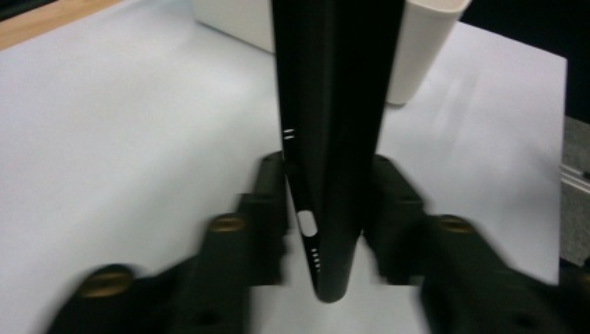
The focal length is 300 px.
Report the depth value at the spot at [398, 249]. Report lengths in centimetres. 7.6 centimetres
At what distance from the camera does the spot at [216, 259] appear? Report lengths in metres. 0.060 metres
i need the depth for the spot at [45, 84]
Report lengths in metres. 0.269 metres
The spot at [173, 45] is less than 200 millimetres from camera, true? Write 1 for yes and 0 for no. 0
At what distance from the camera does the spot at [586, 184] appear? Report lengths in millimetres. 1157 millimetres
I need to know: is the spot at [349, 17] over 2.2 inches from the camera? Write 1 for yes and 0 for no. 0
